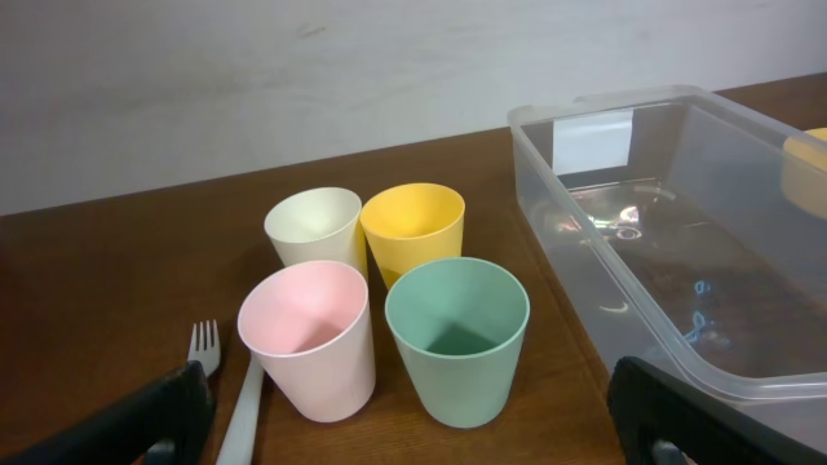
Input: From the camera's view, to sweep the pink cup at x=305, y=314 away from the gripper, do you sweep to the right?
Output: No.
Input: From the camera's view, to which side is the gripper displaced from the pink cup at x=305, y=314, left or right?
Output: Right.
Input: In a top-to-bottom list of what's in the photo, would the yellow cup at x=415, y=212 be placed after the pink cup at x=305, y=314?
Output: No.
